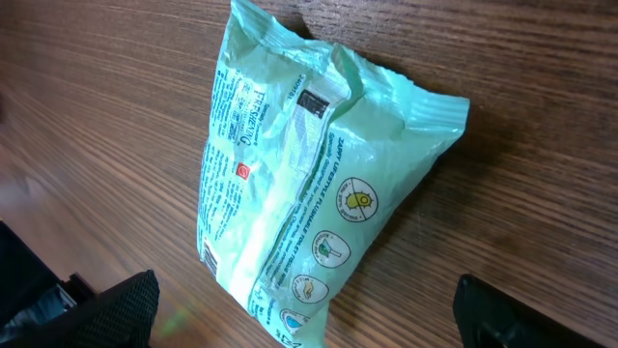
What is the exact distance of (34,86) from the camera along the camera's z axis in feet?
0.841

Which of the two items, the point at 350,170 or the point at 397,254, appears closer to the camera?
the point at 350,170

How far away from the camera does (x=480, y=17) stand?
0.080 m

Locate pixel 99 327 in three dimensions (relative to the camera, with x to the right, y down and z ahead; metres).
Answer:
(-0.046, 0.034, 0.069)

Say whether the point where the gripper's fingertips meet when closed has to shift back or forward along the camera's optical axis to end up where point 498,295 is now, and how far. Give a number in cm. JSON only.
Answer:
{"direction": "back", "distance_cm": 1.8}

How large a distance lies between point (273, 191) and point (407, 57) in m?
0.058

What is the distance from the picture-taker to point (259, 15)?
101 mm

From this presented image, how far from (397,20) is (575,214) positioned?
0.237 feet

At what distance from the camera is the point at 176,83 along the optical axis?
15.6 centimetres

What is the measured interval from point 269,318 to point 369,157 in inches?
3.00

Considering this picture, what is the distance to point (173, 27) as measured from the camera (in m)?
0.144

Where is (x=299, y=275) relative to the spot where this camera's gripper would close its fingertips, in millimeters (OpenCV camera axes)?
(-2, -1, 7)

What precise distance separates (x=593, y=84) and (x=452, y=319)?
0.086 metres

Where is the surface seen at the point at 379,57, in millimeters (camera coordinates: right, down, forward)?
(23, -36, 98)

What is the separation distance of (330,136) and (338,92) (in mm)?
12

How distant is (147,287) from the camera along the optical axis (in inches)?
3.49

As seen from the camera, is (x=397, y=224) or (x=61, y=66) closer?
(x=397, y=224)

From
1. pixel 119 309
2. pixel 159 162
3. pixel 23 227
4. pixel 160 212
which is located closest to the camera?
pixel 119 309

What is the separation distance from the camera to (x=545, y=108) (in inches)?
3.11

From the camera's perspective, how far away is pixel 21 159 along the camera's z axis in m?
0.347

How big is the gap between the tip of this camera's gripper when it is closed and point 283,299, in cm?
1.9

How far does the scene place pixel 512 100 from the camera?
8.2cm

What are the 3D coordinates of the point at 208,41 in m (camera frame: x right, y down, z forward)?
(-0.042, -0.057, 0.135)

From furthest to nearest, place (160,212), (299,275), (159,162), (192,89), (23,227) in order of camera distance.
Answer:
1. (23,227)
2. (160,212)
3. (159,162)
4. (192,89)
5. (299,275)

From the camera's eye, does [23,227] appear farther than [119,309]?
Yes

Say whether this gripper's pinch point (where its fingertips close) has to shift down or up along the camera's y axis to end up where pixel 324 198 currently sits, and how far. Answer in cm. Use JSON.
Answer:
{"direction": "up", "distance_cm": 2.8}

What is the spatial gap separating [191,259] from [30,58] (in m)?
0.206
